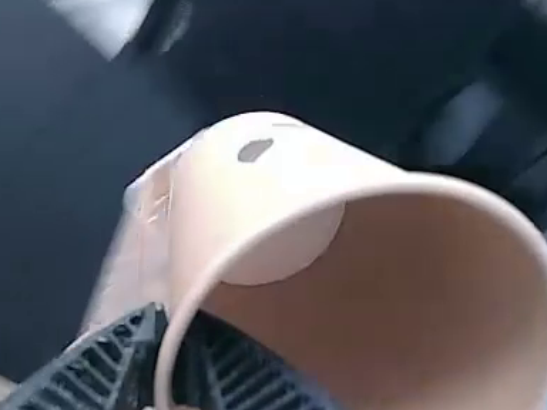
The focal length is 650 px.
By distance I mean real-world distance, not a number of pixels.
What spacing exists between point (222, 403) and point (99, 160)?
0.43 meters

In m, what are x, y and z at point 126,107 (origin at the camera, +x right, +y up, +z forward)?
(-0.129, 0.086, 0.557)

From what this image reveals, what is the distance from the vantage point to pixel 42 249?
16.96 inches

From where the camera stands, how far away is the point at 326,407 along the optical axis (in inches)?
3.86

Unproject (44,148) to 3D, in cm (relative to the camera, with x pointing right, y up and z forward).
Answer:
(-17.8, 4.4, 49.0)

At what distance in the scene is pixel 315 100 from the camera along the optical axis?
843mm

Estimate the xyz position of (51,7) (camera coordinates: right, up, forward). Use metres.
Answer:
(-0.212, 0.190, 0.605)

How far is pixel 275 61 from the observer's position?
32.15 inches

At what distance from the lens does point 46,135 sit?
49.9cm

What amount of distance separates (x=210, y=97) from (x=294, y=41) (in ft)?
0.45

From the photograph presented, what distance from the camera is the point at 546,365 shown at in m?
0.13

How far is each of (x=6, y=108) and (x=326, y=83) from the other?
0.44 meters

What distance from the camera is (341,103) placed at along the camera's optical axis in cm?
84.5

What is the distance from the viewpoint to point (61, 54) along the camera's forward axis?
568 mm

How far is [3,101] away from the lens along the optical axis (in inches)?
19.79

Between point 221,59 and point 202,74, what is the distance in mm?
34
